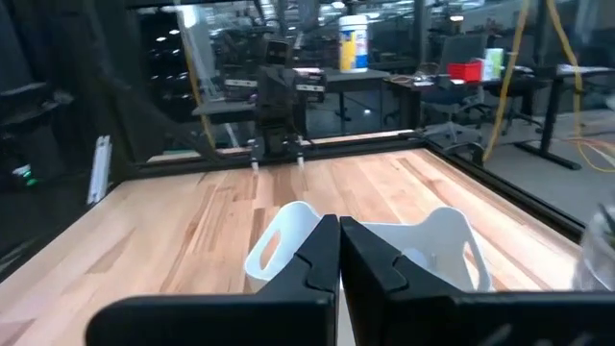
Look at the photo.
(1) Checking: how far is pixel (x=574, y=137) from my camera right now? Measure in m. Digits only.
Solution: 3.411
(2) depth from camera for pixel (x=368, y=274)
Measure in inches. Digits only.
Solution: 2.7
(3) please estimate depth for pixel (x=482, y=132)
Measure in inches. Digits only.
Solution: 136.4
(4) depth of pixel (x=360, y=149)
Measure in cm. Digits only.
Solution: 79.2
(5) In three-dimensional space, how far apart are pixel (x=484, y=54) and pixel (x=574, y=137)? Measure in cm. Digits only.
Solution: 167.3
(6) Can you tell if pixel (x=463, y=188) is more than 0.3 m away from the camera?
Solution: yes
